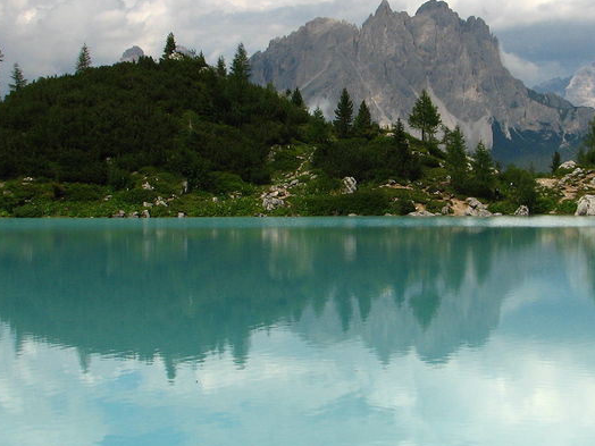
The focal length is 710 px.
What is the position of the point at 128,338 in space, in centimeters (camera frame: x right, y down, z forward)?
(-398, 274, 1768)

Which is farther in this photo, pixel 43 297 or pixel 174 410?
pixel 43 297

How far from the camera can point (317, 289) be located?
25.0 metres

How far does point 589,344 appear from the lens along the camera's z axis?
16123mm

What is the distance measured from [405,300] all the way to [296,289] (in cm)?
428

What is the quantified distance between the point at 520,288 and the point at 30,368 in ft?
53.0

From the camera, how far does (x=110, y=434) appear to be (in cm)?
1122

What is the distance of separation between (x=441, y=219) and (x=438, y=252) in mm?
41087

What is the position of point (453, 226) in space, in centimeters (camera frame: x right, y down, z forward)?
(1464, 36, 6561)

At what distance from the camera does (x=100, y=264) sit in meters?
34.0

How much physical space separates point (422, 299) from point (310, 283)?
5367 mm

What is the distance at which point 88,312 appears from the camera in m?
21.4

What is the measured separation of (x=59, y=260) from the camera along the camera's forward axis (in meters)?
36.2

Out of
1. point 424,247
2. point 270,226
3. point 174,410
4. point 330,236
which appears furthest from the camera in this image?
point 270,226

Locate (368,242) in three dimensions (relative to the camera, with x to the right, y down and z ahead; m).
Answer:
(4.66, 1.27, 46.32)

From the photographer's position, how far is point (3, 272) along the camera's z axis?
31.3 meters

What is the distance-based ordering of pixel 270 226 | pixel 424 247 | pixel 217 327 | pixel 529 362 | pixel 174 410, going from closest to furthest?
pixel 174 410
pixel 529 362
pixel 217 327
pixel 424 247
pixel 270 226

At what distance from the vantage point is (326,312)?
20.6m

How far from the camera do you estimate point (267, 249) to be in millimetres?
41907

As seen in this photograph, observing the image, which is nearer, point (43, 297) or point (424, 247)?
point (43, 297)

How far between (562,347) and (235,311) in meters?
9.43

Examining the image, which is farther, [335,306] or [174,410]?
[335,306]

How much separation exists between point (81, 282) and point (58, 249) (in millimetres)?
15589
